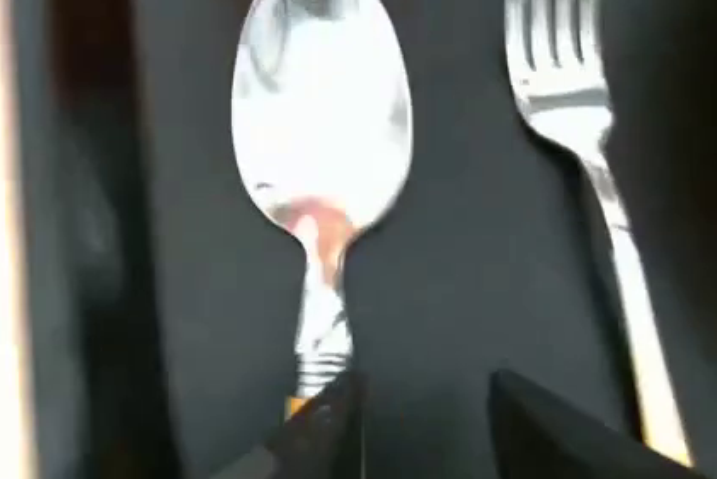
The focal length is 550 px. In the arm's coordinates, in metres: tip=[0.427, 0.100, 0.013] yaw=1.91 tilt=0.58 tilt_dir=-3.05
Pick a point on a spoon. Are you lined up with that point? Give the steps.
Spoon: at (322, 128)
Where the gripper would land: (411, 401)
Gap right in the image ≈ -0.022 m
Gap up in the image ≈ 0.065 m
Image right, in the arm's axes = (cos(yaw), sin(yaw)) = (cos(1.91), sin(1.91)) = (-0.333, 0.943)
Image up, in the arm's axes = (-sin(yaw), cos(yaw)) = (-0.943, -0.333)
Move = gap right * image right + gap up * image up = -0.022 * (-0.333, 0.943) + 0.065 * (-0.943, -0.333) = (-0.054, -0.042) m
Target = tip + move = (0.427, 0.100) + (-0.054, -0.042) = (0.373, 0.058) m
Length of the move = sqrt((-0.054)^2 + (-0.042)^2) = 0.068 m
Lined up (within 0.02 m)? 0.068 >= 0.02, so no
